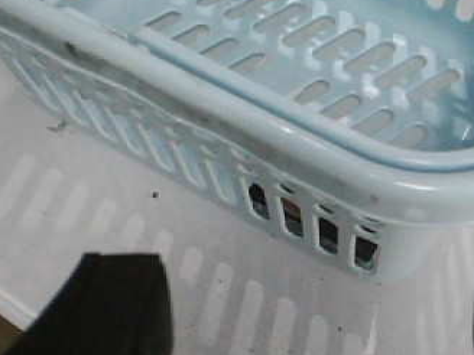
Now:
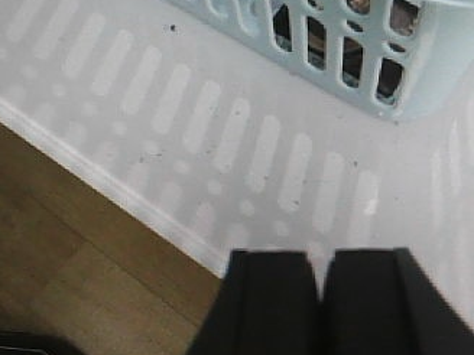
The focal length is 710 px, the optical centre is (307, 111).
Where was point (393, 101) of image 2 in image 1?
[372, 267]
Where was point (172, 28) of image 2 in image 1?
[154, 195]
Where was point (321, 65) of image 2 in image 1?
[299, 233]
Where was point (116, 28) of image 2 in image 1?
[99, 198]
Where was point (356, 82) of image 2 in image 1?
[334, 248]
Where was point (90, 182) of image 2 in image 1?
out of view
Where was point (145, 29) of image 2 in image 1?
[127, 198]
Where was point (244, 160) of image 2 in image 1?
[228, 331]
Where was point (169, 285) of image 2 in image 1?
out of view
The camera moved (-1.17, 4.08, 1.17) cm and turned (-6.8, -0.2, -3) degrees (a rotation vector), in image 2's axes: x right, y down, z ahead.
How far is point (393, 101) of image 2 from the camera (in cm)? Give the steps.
Same point in image 1: (372, 267)
Lens distortion: small
Corrected for the turn = (372, 267) rotated by (6.8, 0.2, 3) degrees = (367, 184)
Shift in y = 184 - 101 = 83 px
Pixels from centre = 184 - 111 = 73 px
Depth = (focal length × move down - pixels from centre × move ahead) / shift = (710 × 4.08 - 73 × 1.17) / 83 = (2896.8 - 85.41) / 83 = 2811.39 / 83 = 33.9 cm
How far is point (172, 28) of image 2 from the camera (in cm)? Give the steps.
Same point in image 1: (154, 195)
Lens distortion: small
Corrected for the turn = (154, 195) rotated by (6.8, 0.2, 3) degrees = (156, 102)
Shift in y = 102 - 28 = 74 px
Pixels from centre = 102 - 111 = -9 px
Depth = (focal length × move down - pixels from centre × move ahead) / shift = (710 × 4.08 - (-9) × 1.17) / 74 = (2896.8 - (-10.53)) / 74 = 2907.33 / 74 = 39.3 cm
